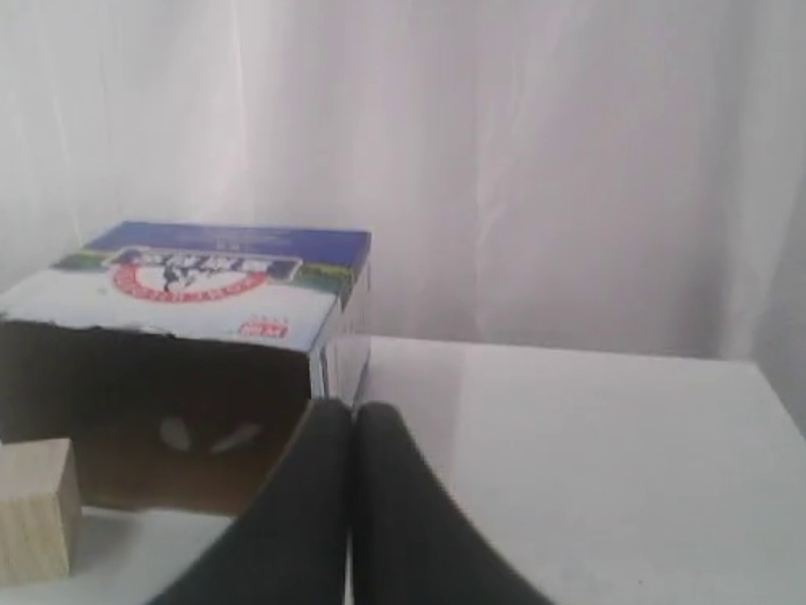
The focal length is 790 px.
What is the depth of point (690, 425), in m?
0.65
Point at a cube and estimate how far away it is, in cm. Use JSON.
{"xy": [16, 505], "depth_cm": 47.8}
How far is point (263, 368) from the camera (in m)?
0.51
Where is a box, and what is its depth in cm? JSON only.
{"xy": [173, 347], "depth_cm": 51.6}
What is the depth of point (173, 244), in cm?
67.7
